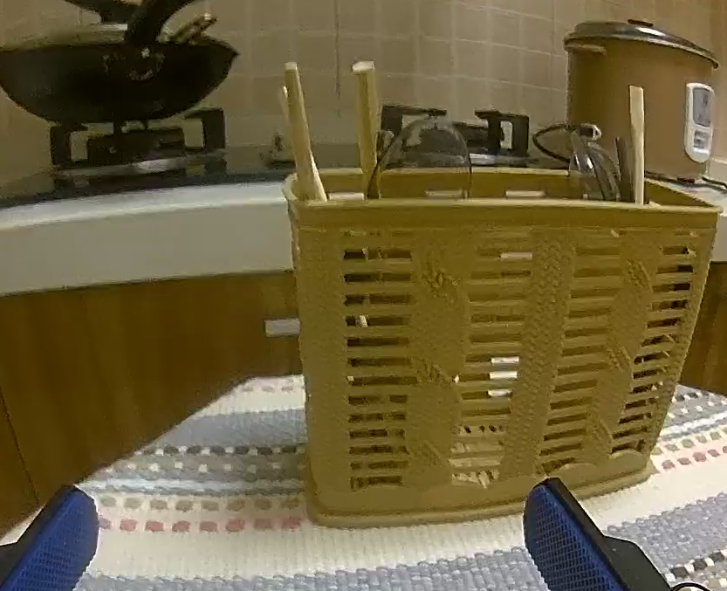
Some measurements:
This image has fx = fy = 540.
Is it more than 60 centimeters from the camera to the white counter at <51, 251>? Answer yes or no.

no

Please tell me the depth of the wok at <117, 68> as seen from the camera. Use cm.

45.9 centimeters

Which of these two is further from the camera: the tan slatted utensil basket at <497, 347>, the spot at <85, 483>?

the spot at <85, 483>

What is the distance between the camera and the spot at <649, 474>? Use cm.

24.6 centimeters

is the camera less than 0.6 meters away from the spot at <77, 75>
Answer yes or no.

yes

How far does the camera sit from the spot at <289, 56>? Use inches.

33.9 inches

